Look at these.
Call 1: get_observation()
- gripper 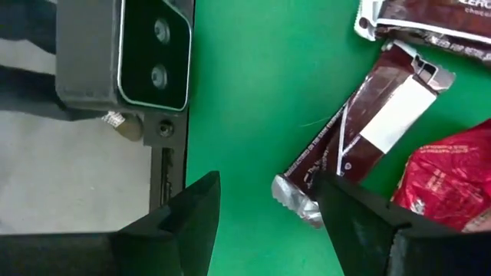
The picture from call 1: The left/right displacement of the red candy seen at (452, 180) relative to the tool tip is 66 millimeters to the right.
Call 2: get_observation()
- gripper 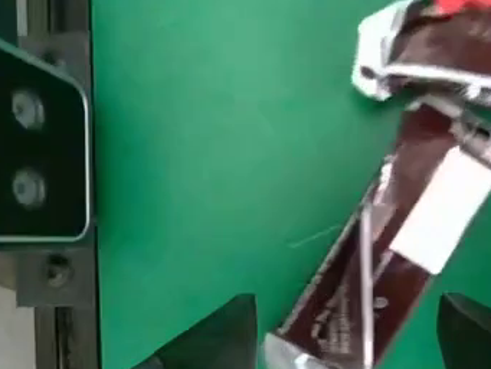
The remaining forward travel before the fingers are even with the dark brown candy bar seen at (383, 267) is 14 millimeters.
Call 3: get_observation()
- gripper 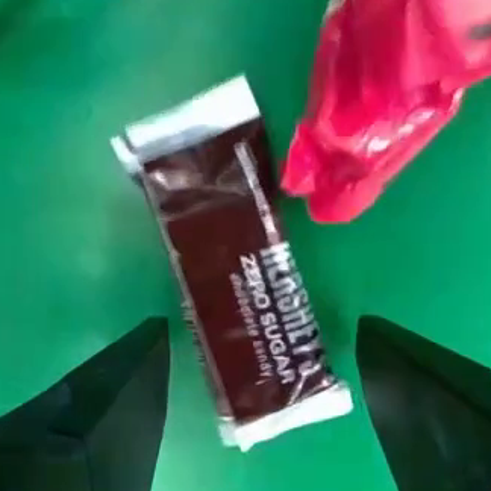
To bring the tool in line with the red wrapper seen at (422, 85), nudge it right.
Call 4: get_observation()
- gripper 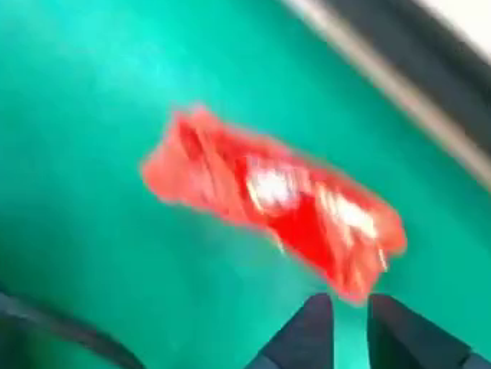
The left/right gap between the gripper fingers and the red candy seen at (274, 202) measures 22 millimeters to the left.
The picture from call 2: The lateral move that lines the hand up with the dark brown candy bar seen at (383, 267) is 8 millimeters to the right.
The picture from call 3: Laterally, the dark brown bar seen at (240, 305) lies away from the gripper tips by 7 millimeters to the left.
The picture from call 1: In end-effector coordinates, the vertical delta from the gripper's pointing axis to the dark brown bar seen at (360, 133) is 22 millimeters up.
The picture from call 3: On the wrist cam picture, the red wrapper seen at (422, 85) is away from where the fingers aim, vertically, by 53 millimeters up.
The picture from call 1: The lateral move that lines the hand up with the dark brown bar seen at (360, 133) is 35 millimeters to the right.
